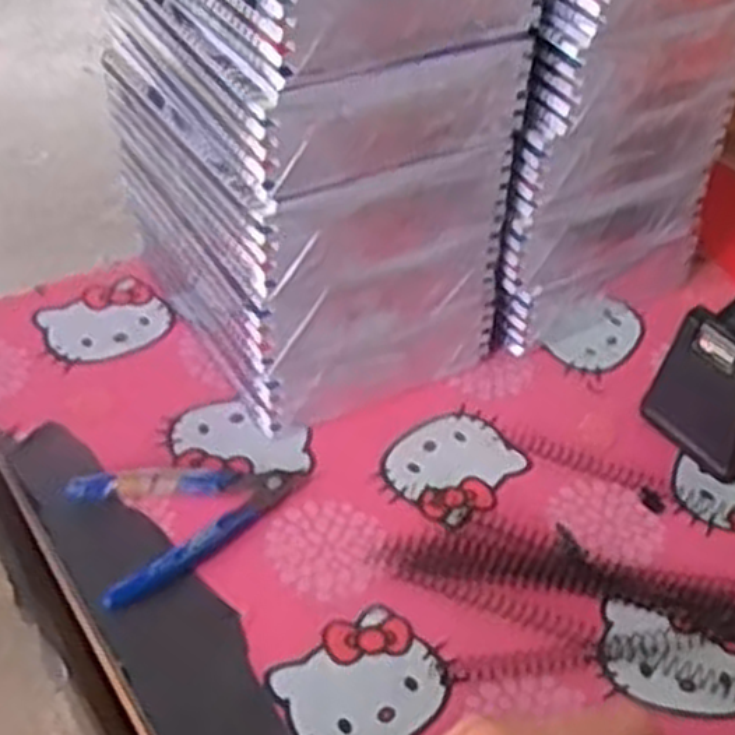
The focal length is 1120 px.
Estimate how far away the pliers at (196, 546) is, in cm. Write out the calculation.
Edges: (63, 491), (306, 477)
Physical size parallel to the image plane: about 12.8 cm
Size in pixels = sqrt((306 - 63)^2 + (491 - 477)^2) = 243 px
Distance from the camera = focal length * physical size / size in pixels = 1120 * 12.8 / 243 = 59.0 cm
